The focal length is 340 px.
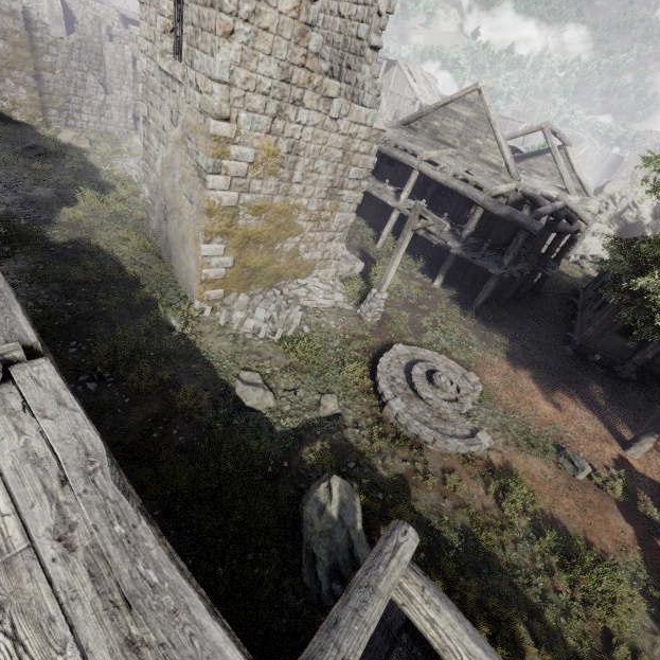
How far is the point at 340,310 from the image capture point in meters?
13.9

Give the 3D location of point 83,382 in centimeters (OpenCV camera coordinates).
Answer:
(-600, 129, 826)

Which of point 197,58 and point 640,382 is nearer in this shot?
point 197,58

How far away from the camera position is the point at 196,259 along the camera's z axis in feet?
35.5

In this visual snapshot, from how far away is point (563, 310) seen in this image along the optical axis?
65.6 ft

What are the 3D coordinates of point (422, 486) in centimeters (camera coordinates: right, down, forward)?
(231, 394, 846)

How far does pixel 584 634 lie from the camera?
22.3 feet

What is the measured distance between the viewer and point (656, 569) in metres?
8.24

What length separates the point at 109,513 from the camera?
326 centimetres

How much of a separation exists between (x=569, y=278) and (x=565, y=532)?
22978 mm

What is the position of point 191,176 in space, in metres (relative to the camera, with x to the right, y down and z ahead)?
(-4.05, -4.48, 9.96)

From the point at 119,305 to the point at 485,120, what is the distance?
1877 cm

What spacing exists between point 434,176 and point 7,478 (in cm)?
1879

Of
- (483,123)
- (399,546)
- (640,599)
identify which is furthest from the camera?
(483,123)

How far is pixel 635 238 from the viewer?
490 inches

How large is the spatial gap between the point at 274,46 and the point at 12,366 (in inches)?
340

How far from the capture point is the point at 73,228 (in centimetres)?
1372

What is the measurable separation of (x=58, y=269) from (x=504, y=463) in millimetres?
15472

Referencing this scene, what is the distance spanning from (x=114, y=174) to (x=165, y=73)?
1151 centimetres

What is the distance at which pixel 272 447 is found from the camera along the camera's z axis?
325 inches

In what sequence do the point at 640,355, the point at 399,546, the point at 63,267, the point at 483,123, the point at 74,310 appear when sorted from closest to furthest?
the point at 399,546 → the point at 74,310 → the point at 63,267 → the point at 640,355 → the point at 483,123

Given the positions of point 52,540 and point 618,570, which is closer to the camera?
point 52,540

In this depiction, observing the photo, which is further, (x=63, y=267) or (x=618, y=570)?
(x=63, y=267)
